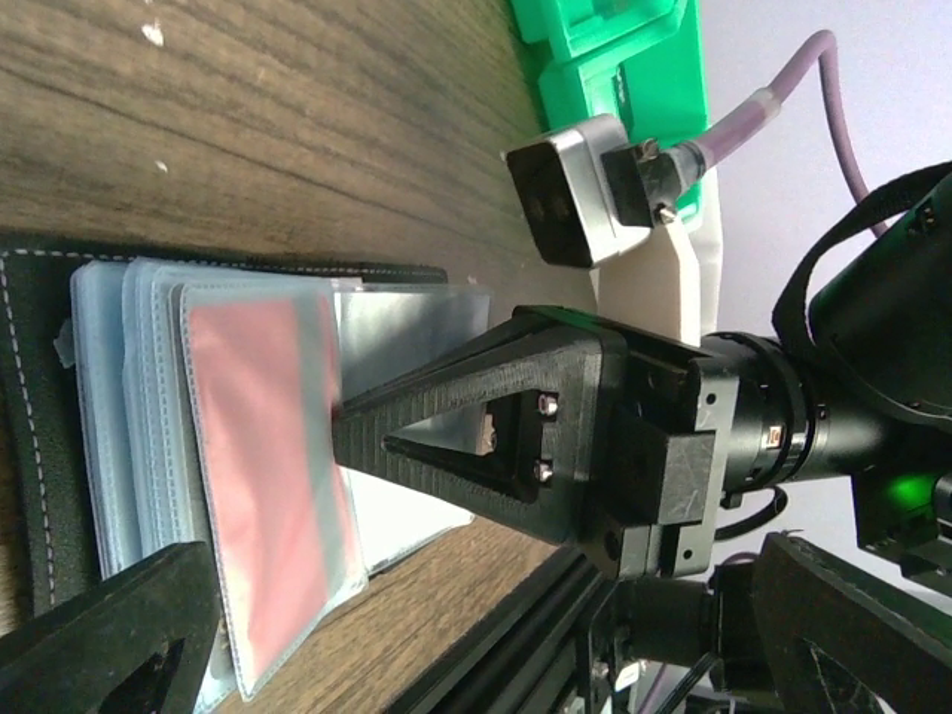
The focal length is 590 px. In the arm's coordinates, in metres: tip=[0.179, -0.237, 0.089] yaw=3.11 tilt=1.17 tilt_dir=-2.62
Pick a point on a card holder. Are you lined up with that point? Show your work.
Card holder: pixel (37, 264)
Where the gripper would land if lowered vertically: (205, 535)
Gap right in the image ~ -0.028 m
Gap up in the image ~ 0.055 m
Image right, in the arm's axes = (cos(yaw), sin(yaw)) = (cos(3.11), sin(3.11)) = (-1.000, 0.032)
Image up, in the arm's axes = (-sin(yaw), cos(yaw)) = (-0.032, -1.000)
Move = gap right * image right + gap up * image up = -0.028 * (-1.000, 0.032) + 0.055 * (-0.032, -1.000) = (0.026, -0.056) m
Target = tip + move = (0.179, -0.237) + (0.026, -0.056) = (0.205, -0.293) m
Distance to move = sqrt(0.026**2 + (-0.056)**2) = 0.062 m
Lined up (within 0.02 m)? 0.062 >= 0.02, so no
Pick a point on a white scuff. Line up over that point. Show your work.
White scuff: pixel (153, 33)
Where the gripper would land if lowered vertically: (205, 535)
Gap right in the image ~ -0.006 m
Gap up in the image ~ 0.114 m
Image right, in the arm's axes = (cos(yaw), sin(yaw)) = (cos(3.11), sin(3.11)) = (-1.000, 0.032)
Image up, in the arm's axes = (-sin(yaw), cos(yaw)) = (-0.032, -1.000)
Move = gap right * image right + gap up * image up = -0.006 * (-1.000, 0.032) + 0.114 * (-0.032, -1.000) = (0.002, -0.114) m
Target = tip + move = (0.179, -0.237) + (0.002, -0.114) = (0.181, -0.351) m
Distance to move = sqrt(0.002**2 + (-0.114)**2) = 0.114 m
Lined up already (within 0.02 m)? 0.114 >= 0.02, so no
